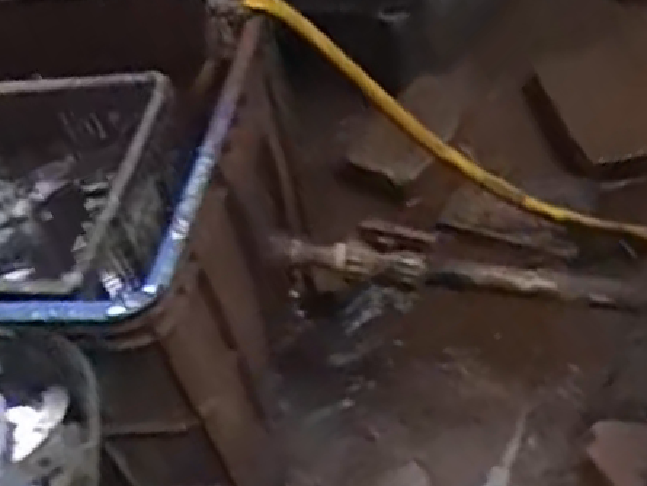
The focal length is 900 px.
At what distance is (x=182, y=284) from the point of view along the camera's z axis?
769 millimetres

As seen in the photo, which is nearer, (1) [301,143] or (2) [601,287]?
(2) [601,287]

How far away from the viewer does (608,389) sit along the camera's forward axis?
111.5 centimetres

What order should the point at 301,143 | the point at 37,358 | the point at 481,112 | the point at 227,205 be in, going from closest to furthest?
the point at 37,358 < the point at 227,205 < the point at 301,143 < the point at 481,112

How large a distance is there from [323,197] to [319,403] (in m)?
0.384

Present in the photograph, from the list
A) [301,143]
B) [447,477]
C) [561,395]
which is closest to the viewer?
[447,477]

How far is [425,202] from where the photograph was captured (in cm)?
138.3

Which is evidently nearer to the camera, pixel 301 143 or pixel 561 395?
pixel 561 395

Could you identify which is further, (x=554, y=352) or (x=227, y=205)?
(x=554, y=352)

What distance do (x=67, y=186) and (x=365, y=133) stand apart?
41.6 cm

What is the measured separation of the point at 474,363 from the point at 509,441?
18.1 centimetres

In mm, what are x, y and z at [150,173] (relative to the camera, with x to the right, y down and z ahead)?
(-199, -80, 1044)

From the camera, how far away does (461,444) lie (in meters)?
1.054

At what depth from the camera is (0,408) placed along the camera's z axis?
74.1 centimetres

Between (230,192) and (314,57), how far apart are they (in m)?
0.311

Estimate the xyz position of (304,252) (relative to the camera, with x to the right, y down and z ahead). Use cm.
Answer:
(-2.1, 1.1, 101.2)

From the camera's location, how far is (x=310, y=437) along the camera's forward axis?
39.97 inches

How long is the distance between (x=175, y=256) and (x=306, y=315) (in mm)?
452

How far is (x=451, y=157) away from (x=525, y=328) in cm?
25.9

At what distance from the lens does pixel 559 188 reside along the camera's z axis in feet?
4.513

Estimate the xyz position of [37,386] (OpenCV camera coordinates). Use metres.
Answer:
(-0.234, 0.117, 0.750)

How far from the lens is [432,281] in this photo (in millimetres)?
1020

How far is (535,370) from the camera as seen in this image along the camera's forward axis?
1.250 metres
